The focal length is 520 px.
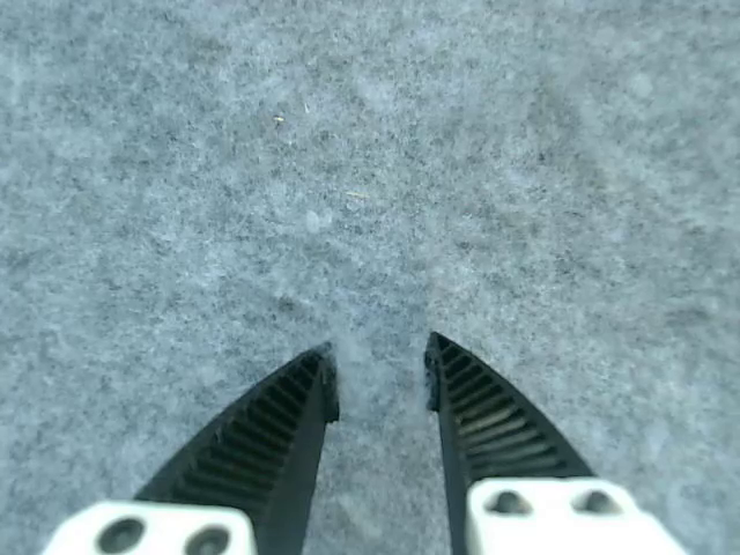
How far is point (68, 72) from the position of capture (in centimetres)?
13.8

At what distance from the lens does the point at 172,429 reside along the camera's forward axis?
0.132 metres

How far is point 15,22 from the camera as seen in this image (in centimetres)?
13.9

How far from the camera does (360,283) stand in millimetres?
131

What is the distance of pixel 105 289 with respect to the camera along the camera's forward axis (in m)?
0.134

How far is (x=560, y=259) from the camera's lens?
0.426 ft

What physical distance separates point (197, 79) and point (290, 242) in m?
0.049

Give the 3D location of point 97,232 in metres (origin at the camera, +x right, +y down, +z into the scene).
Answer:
(-0.070, -0.011, 0.135)

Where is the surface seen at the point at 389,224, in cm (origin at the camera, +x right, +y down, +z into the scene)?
(0.5, -1.3, 13.2)

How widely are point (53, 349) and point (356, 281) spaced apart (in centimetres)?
7.9

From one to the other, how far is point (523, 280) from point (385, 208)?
39 millimetres

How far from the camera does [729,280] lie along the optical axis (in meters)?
0.128

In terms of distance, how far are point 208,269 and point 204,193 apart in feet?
0.065

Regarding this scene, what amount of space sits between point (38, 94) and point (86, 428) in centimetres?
8.8

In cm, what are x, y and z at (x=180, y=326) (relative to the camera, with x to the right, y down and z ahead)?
(-4.8, 1.2, 13.3)

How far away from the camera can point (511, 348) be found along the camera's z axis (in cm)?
12.9

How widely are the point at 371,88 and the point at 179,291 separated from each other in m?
0.071

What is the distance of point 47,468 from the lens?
0.435 ft
